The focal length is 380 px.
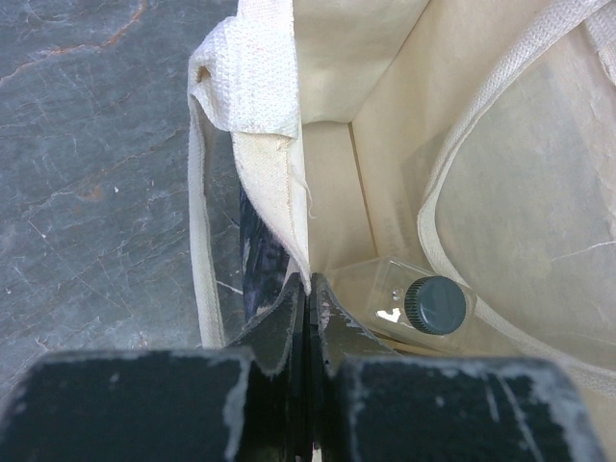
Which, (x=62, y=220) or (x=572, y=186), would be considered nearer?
(x=572, y=186)

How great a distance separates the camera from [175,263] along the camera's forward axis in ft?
1.173

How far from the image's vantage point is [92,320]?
1.085 ft

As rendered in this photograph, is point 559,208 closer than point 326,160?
Yes

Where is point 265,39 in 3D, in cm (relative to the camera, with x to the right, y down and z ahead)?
(-1.7, -6.5, 12.8)

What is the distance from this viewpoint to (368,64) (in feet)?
1.015

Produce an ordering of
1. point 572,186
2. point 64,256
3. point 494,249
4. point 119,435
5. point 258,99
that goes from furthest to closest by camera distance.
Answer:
1. point 64,256
2. point 494,249
3. point 572,186
4. point 258,99
5. point 119,435

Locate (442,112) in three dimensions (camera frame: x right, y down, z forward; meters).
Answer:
(0.092, -0.084, 0.266)

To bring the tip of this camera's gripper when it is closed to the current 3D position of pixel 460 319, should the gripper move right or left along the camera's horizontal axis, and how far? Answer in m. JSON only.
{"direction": "right", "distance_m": 0.091}

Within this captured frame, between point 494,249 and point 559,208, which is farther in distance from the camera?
point 494,249

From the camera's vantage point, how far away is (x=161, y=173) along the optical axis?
369mm

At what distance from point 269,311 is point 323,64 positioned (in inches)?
9.88

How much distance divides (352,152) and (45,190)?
1.008 ft

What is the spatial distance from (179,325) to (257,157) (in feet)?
0.884

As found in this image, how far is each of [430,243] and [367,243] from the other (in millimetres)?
111

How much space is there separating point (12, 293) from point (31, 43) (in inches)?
9.38

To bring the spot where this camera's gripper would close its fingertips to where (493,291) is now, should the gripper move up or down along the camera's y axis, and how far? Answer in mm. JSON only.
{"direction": "down", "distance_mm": 24}

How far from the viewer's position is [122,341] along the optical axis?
33.4 cm

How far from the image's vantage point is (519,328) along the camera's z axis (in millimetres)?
244

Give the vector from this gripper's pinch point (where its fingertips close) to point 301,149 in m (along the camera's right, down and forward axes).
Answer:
(-0.002, -0.049, -0.009)

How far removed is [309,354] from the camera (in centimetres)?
9.2

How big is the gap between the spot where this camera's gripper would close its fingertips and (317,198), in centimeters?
26.1

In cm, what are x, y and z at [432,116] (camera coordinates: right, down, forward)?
(8.8, -8.4, 27.7)

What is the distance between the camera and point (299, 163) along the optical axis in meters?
0.139

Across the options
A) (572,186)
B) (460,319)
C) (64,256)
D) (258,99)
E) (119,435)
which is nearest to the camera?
(119,435)

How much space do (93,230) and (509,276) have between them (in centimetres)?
34.8

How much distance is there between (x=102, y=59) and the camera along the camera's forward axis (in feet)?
1.228
